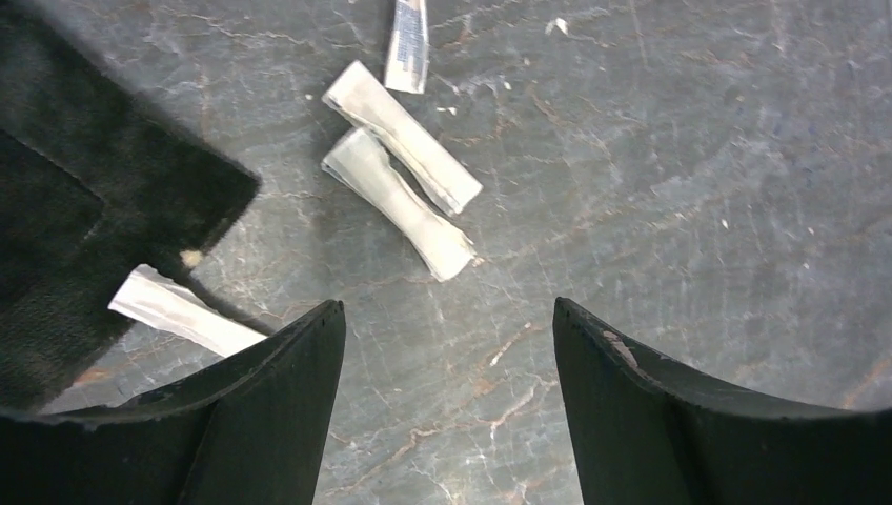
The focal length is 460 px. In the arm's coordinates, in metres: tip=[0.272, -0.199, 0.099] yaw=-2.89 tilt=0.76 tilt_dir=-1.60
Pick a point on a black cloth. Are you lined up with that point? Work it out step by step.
Black cloth: pixel (122, 195)
Going straight down, the gripper lands at: (404, 263)
Gap right in the picture ≈ -0.119 m
Gap up in the picture ≈ 0.038 m
Picture right, in the arm's axes = (cos(yaw), sin(yaw)) = (cos(-2.89), sin(-2.89)) = (-0.969, -0.249)
Picture up, in the arm's axes = (-sin(yaw), cos(yaw)) = (0.249, -0.969)
Move = gap right × picture right + gap up × picture up = -0.119 × (-0.969, -0.249) + 0.038 × (0.249, -0.969) = (0.125, -0.007) m
Goal = tip + move = (0.272, -0.199) + (0.125, -0.007) = (0.397, -0.206) m
Length of the move = √(0.125² + (-0.007)²) = 0.125 m
Lined up (within 0.02 m)? 0.125 ≥ 0.02, so no
